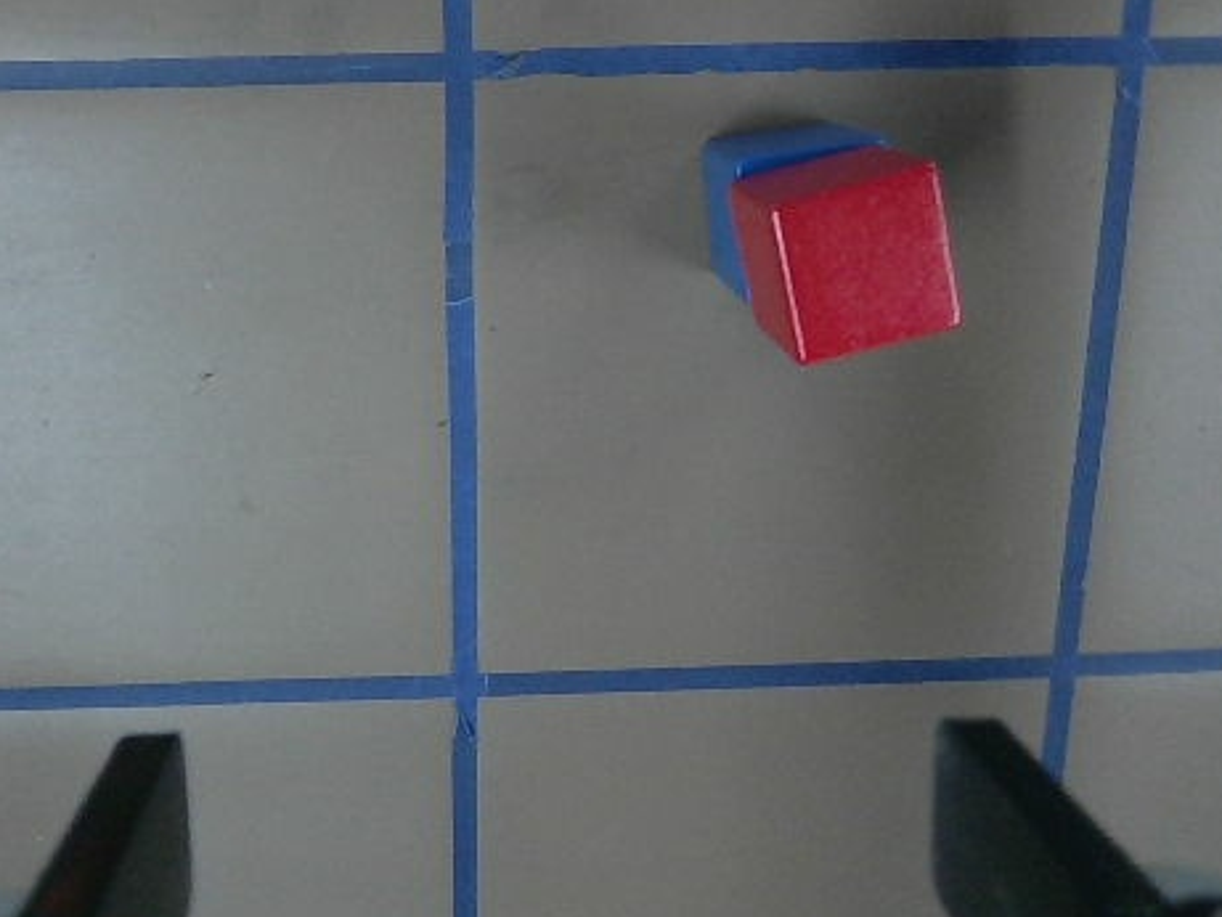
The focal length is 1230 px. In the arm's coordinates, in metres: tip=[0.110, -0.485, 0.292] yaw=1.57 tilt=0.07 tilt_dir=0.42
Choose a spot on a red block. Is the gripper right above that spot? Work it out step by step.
Red block: pixel (841, 231)
Spot straight below the gripper: (478, 339)
Gap right in the picture ≈ 0.101 m
Gap up in the picture ≈ 0.047 m
Picture right, in the arm's axes = (cos(yaw), sin(yaw)) = (cos(1.57), sin(1.57)) = (0.001, 1.000)
Picture up, in the arm's axes = (-sin(yaw), cos(yaw)) = (-1.000, 0.001)
Move = gap right * picture right + gap up * picture up = 0.101 * (0.001, 1.000) + 0.047 * (-1.000, 0.001) = (-0.047, 0.101) m
New position = tip + move = (0.110, -0.485) + (-0.047, 0.101) = (0.063, -0.384) m
Length of the move = sqrt((-0.047)^2 + 0.101^2) = 0.111 m
Lined up (within 0.02 m)? 0.111 >= 0.02, so no
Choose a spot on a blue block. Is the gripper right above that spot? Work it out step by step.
Blue block: pixel (735, 157)
Spot straight below the gripper: (478, 339)
Gap right in the picture ≈ 0.083 m
Gap up in the picture ≈ 0.067 m
Picture right, in the arm's axes = (cos(yaw), sin(yaw)) = (cos(1.57), sin(1.57)) = (0.001, 1.000)
Picture up, in the arm's axes = (-sin(yaw), cos(yaw)) = (-1.000, 0.001)
Move = gap right * picture right + gap up * picture up = 0.083 * (0.001, 1.000) + 0.067 * (-1.000, 0.001) = (-0.067, 0.083) m
New position = tip + move = (0.110, -0.485) + (-0.067, 0.083) = (0.043, -0.402) m
Length of the move = sqrt((-0.067)^2 + 0.083^2) = 0.107 m
Lined up (within 0.02 m)? 0.107 >= 0.02, so no
